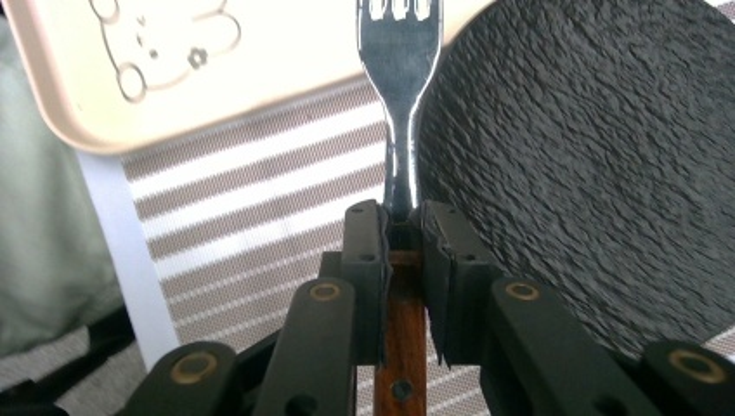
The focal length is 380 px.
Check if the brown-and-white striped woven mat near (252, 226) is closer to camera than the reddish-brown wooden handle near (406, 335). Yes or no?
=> no
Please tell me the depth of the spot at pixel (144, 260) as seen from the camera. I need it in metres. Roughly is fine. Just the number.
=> 0.20
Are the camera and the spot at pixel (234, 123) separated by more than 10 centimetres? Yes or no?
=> yes
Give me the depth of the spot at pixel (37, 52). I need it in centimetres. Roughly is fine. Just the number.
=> 20
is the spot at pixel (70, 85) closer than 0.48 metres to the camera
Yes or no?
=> yes
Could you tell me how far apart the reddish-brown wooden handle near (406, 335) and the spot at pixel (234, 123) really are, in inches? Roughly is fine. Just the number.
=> 6
